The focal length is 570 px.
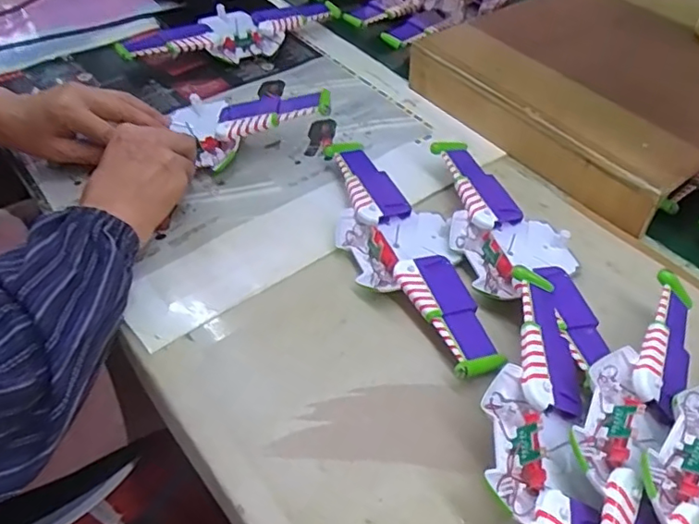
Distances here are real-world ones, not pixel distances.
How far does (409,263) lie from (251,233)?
0.167 metres

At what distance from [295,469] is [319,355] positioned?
0.092m

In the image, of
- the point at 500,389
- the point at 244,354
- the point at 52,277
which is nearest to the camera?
the point at 500,389

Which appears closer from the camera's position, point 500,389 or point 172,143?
point 500,389

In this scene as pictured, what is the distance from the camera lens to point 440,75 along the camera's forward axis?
26.75 inches

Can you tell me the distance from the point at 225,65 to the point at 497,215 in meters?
0.450

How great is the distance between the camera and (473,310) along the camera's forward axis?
469 mm

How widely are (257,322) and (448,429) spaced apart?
181mm

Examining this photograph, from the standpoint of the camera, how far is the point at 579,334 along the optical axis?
17.28 inches

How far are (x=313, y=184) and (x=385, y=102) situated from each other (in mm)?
180

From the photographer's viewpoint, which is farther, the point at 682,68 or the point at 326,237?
the point at 682,68

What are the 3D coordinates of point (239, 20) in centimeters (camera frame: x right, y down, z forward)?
(-14.9, -33.4, 81.6)

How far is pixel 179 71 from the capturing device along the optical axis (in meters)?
0.787

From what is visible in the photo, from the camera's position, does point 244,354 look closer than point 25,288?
No

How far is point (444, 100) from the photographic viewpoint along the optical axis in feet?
2.278

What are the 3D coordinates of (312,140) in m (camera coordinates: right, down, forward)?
(-0.040, -0.141, 0.677)

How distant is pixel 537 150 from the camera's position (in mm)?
596

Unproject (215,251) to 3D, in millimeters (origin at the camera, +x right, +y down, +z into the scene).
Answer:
(-124, -9, 559)

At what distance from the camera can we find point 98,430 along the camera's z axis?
585mm

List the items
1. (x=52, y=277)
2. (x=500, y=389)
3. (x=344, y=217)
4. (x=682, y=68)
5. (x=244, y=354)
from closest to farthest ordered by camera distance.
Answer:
1. (x=500, y=389)
2. (x=52, y=277)
3. (x=244, y=354)
4. (x=344, y=217)
5. (x=682, y=68)

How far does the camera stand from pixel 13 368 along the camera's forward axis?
36.7 cm

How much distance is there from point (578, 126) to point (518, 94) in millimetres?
78

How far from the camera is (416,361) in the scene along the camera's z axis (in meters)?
0.458
